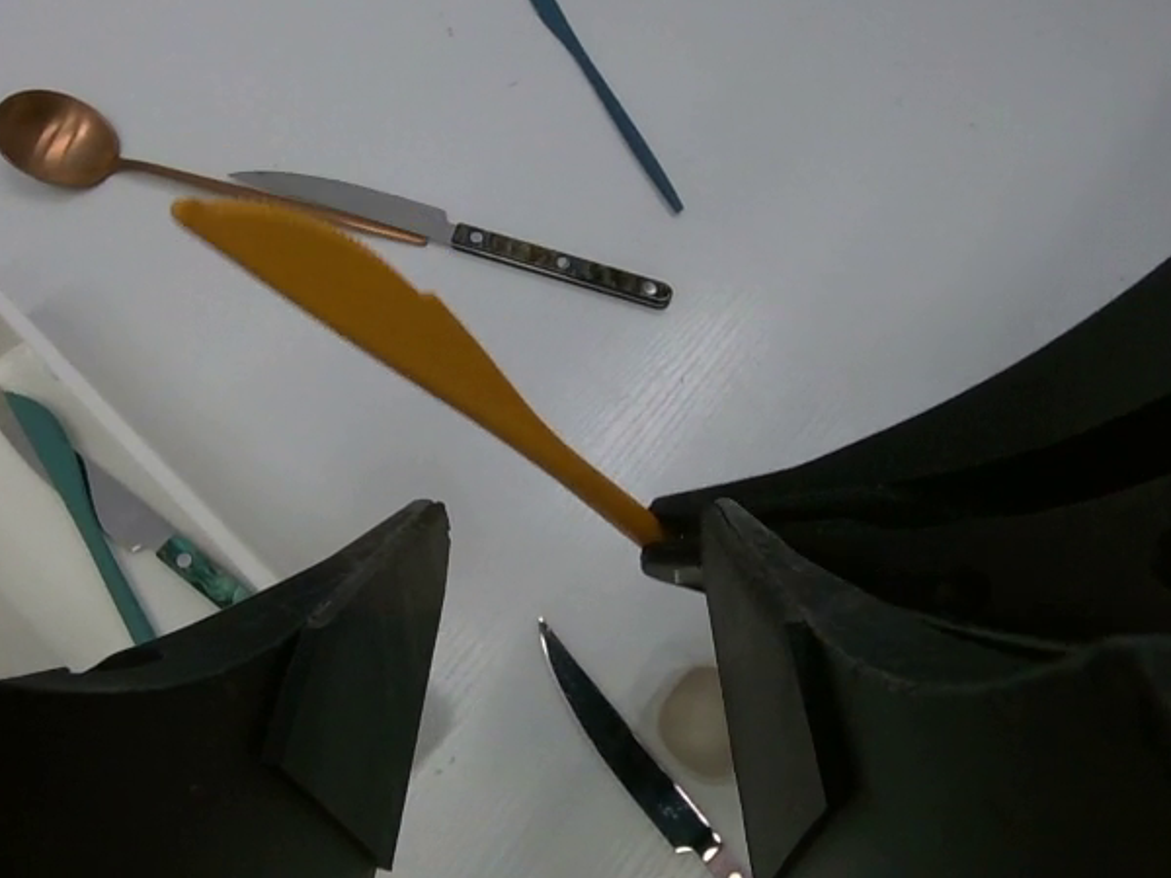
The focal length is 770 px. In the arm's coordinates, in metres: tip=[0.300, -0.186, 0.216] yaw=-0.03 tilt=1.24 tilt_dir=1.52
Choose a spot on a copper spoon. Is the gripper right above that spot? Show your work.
Copper spoon: at (47, 131)
Spot straight below the gripper: (555, 619)
Error right in the picture: about -0.251 m
Error up in the picture: about 0.224 m
Picture right, in the arm's axes = (cos(yaw), sin(yaw)) = (cos(-0.03), sin(-0.03)) = (1.000, -0.030)
Picture up, in the arm's axes = (-sin(yaw), cos(yaw)) = (0.030, 1.000)
Move = error right * picture right + error up * picture up = -0.251 * (1.000, -0.030) + 0.224 * (0.030, 1.000) = (-0.244, 0.232) m
Goal = tip + move = (0.300, -0.186) + (-0.244, 0.232) = (0.056, 0.046) m
Distance to move = sqrt((-0.244)^2 + 0.232^2) = 0.337 m
Lined up (within 0.02 m)? 0.337 >= 0.02, so no
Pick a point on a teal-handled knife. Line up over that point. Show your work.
Teal-handled knife: at (125, 519)
Spot straight below the gripper: (555, 619)
Error right in the picture: about -0.187 m
Error up in the picture: about 0.038 m
Picture right, in the arm's axes = (cos(yaw), sin(yaw)) = (cos(-0.03), sin(-0.03)) = (1.000, -0.030)
Picture up, in the arm's axes = (-sin(yaw), cos(yaw)) = (0.030, 1.000)
Move = error right * picture right + error up * picture up = -0.187 * (1.000, -0.030) + 0.038 * (0.030, 1.000) = (-0.186, 0.044) m
Goal = tip + move = (0.300, -0.186) + (-0.186, 0.044) = (0.114, -0.142) m
Distance to move = sqrt((-0.186)^2 + 0.044^2) = 0.191 m
Lined up before the move (within 0.02 m)? 0.191 >= 0.02, so no
